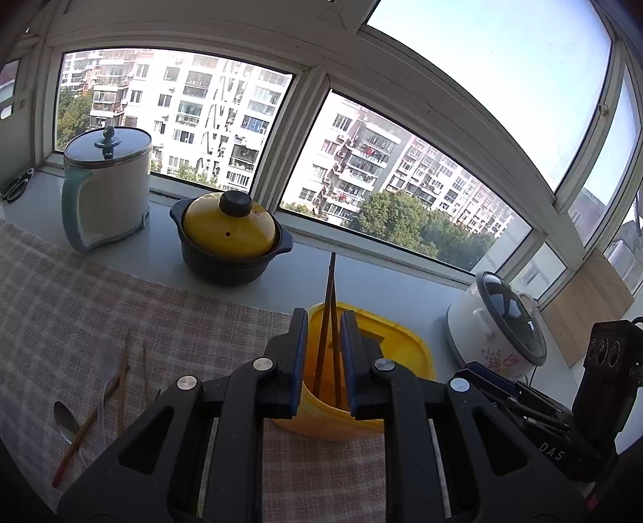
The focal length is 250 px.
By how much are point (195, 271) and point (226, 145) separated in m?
0.264

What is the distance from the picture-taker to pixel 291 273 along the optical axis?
1.488 ft

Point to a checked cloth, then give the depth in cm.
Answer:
(121, 305), 24.7 cm

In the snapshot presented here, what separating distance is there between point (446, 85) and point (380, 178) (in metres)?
0.263

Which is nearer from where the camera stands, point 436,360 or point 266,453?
point 266,453

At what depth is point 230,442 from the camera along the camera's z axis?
0.045 metres

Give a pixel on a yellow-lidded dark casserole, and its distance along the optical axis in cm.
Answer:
(229, 237), 31.4 cm

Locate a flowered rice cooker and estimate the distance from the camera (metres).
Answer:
[498, 326], 0.350 metres

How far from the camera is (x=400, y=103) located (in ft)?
1.178

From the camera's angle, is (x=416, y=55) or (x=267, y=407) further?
(x=416, y=55)

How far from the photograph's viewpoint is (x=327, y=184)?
0.524 metres

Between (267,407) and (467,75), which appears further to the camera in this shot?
(467,75)

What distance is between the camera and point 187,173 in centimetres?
46.4

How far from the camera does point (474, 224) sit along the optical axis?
63.8cm

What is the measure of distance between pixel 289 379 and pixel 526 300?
562mm

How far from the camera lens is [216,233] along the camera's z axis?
0.309 m

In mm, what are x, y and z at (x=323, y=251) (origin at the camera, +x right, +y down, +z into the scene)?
(3, -6, 551)

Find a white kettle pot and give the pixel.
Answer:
(107,184)

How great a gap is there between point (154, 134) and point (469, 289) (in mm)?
760

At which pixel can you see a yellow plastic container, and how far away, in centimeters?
[402, 354], 25.3 centimeters

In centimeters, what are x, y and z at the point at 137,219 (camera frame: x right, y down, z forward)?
(-31.5, -5.8, 33.4)

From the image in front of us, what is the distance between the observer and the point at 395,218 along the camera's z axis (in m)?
0.602
